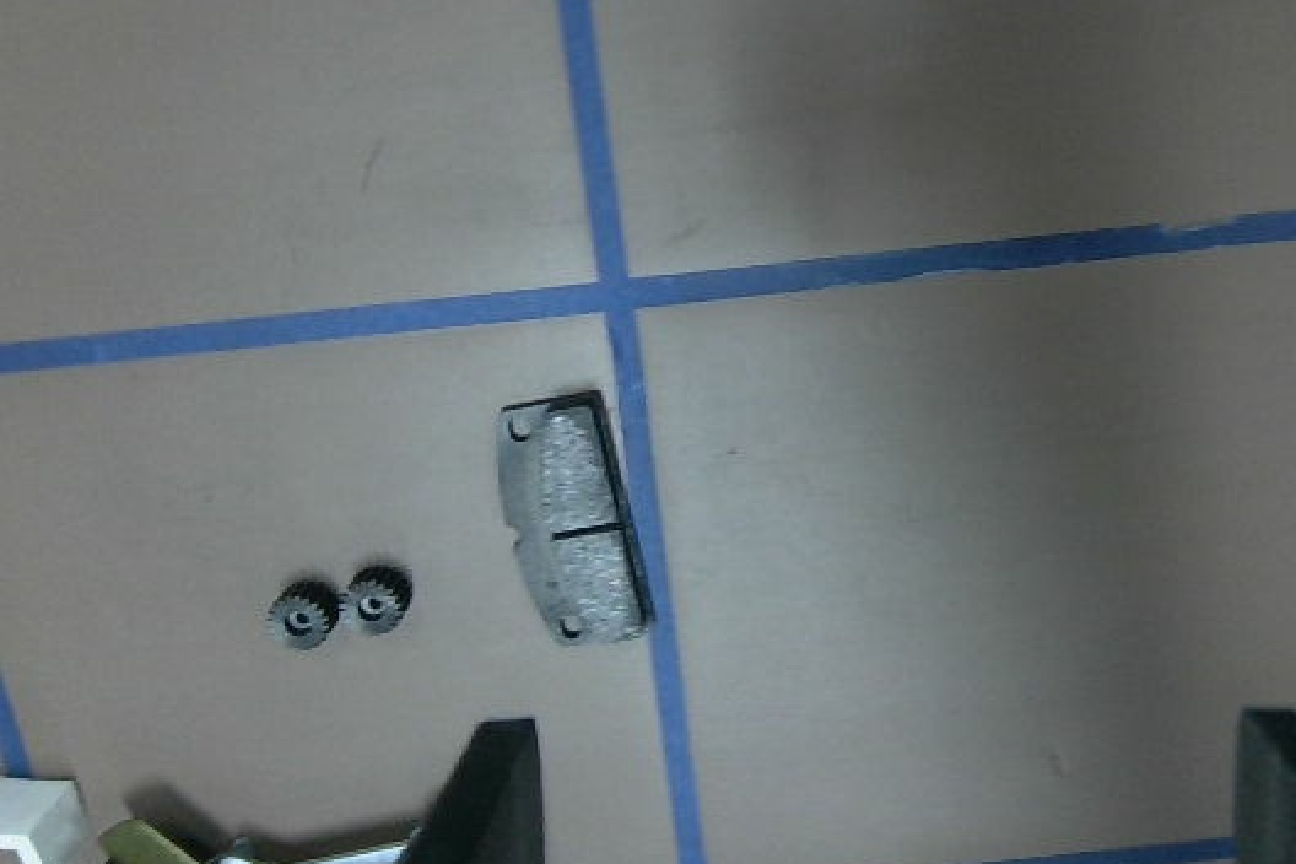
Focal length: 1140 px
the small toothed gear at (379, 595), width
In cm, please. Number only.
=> 2.1
